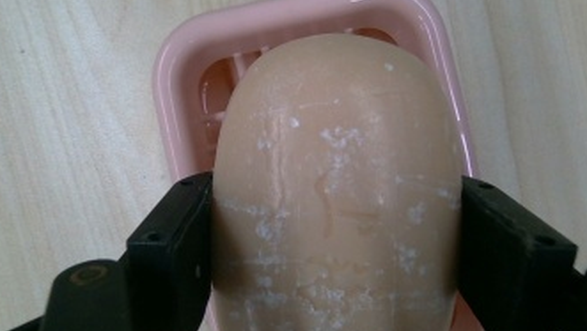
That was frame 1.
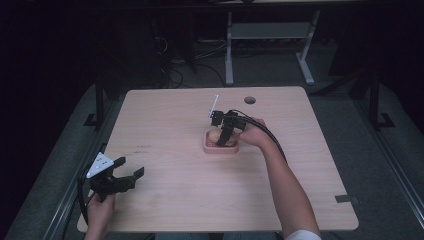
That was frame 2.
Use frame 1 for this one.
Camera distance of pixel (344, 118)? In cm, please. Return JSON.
{"value_cm": 7.3}
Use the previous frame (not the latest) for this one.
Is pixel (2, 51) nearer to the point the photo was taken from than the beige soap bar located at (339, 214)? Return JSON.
{"value": false}
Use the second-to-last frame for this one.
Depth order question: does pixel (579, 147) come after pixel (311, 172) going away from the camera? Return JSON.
{"value": true}
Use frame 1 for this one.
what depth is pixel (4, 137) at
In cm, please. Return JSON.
{"value_cm": 13.4}
